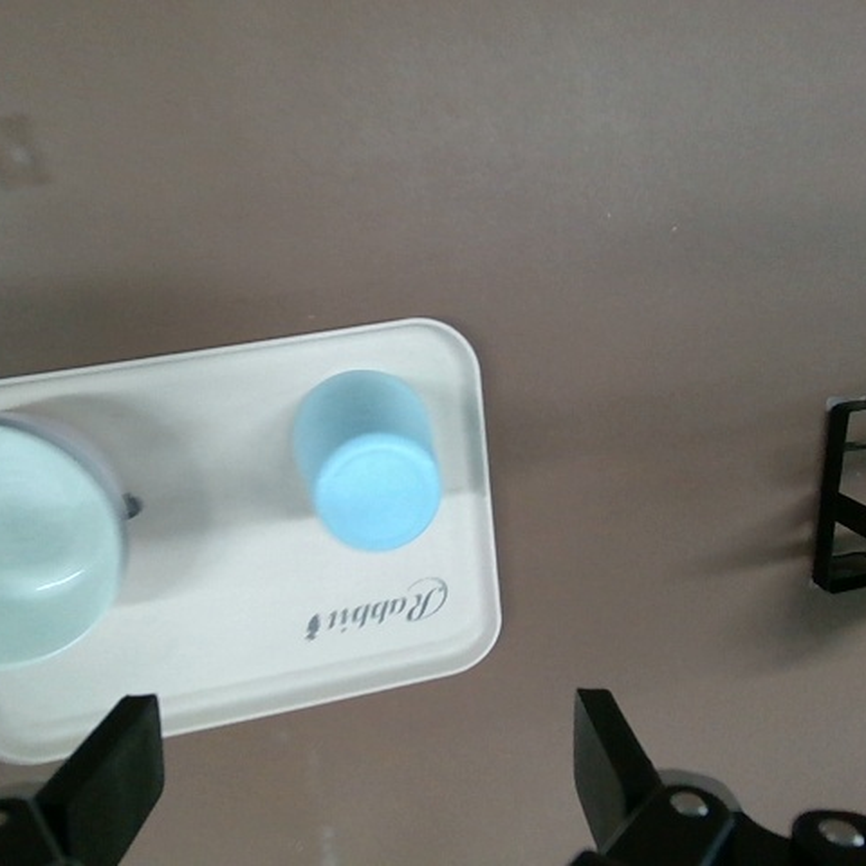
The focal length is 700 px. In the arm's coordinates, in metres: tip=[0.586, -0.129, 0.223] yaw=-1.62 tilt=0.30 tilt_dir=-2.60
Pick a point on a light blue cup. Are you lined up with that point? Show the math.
Light blue cup: pixel (363, 441)
Going straight down, the gripper lands at: (334, 484)
Offset right in the image ≈ 0.013 m
Offset up in the image ≈ 0.018 m
Image right, in the arm's axes = (cos(yaw), sin(yaw)) = (cos(-1.62), sin(-1.62)) = (-0.049, -0.999)
Image up, in the arm's axes = (-sin(yaw), cos(yaw)) = (0.999, -0.049)
Move = offset right * image right + offset up * image up = 0.013 * (-0.049, -0.999) + 0.018 * (0.999, -0.049) = (0.017, -0.014) m
Goal = tip + move = (0.586, -0.129) + (0.017, -0.014) = (0.603, -0.143) m
Distance to move = sqrt(0.017^2 + (-0.014)^2) = 0.022 m
Lined up (within 0.02 m)? 0.022 >= 0.02, so no
